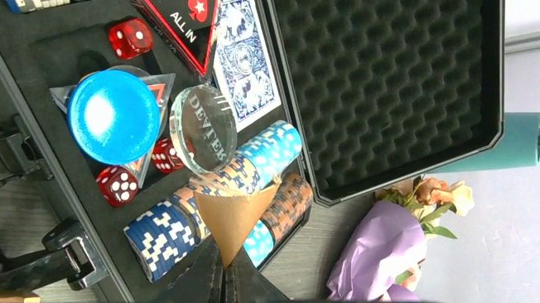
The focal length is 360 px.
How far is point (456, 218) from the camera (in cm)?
79.5
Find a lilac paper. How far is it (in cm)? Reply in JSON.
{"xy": [386, 246], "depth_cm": 47.3}
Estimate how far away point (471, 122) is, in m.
0.368
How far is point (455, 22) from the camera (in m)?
0.328
